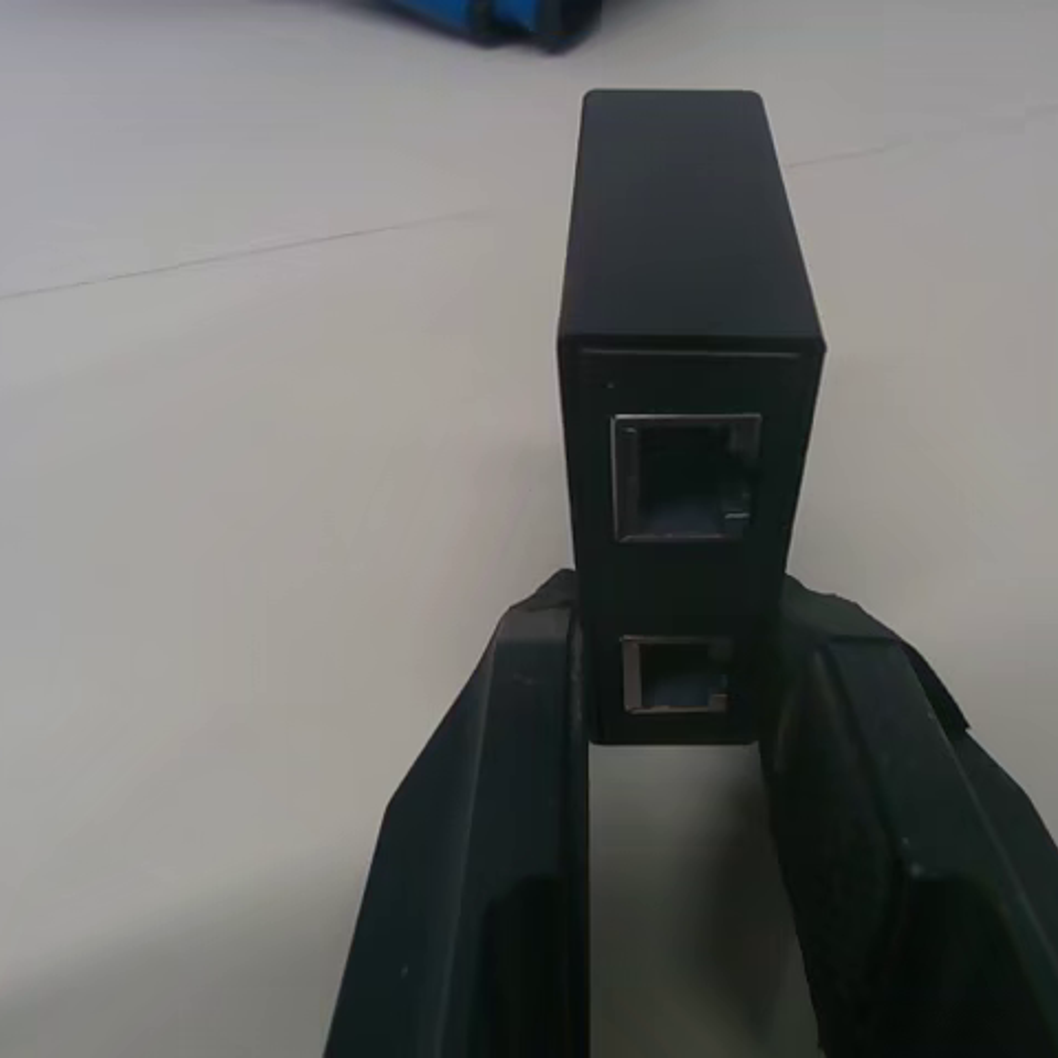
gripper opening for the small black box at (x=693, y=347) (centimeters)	2.1
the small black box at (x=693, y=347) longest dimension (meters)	0.072
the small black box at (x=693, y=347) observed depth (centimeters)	7.0
